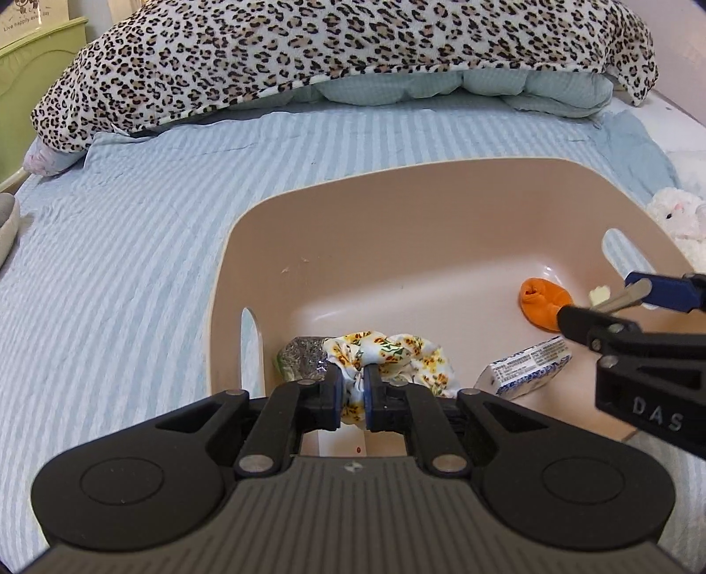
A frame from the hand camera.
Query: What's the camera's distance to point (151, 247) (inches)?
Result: 13.5 inches
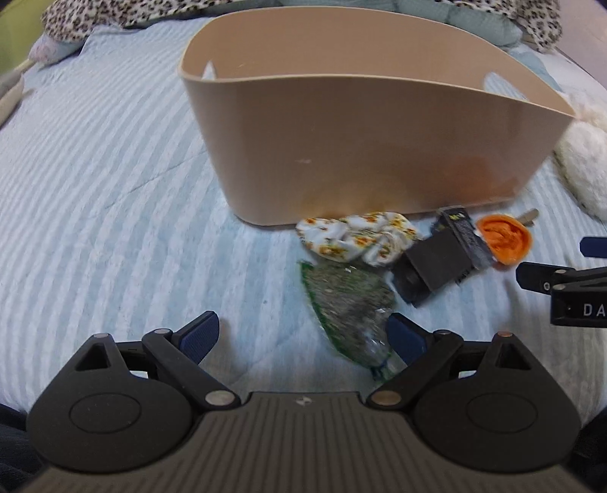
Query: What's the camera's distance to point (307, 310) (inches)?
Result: 6.7 inches
